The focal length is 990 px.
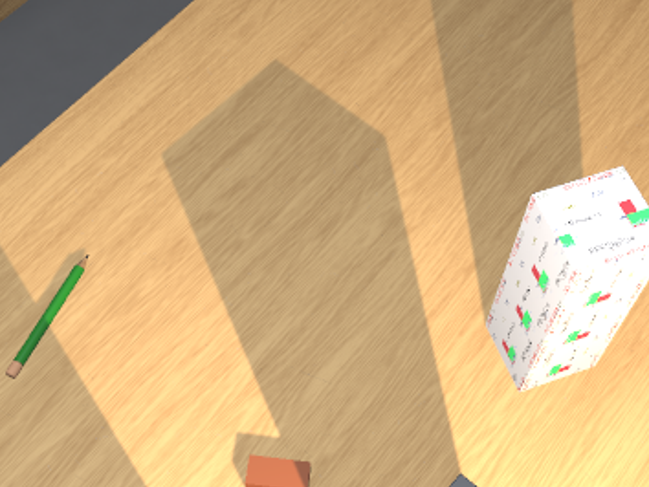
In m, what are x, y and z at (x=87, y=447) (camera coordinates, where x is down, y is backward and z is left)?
(0.164, -0.783, 0.190)

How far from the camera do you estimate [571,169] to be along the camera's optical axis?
0.934m

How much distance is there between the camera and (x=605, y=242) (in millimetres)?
657

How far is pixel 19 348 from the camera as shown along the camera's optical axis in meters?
0.828

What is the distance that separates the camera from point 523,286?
29.09 inches

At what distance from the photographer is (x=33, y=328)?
828 mm

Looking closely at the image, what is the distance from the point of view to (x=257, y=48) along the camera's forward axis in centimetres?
100.6

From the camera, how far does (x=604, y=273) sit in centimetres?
66.2

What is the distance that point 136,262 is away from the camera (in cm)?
87.3

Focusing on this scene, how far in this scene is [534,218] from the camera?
0.685m

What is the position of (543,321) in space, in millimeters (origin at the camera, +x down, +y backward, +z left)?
(57, -721, -160)

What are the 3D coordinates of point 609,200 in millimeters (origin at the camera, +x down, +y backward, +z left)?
(-29, -674, -193)
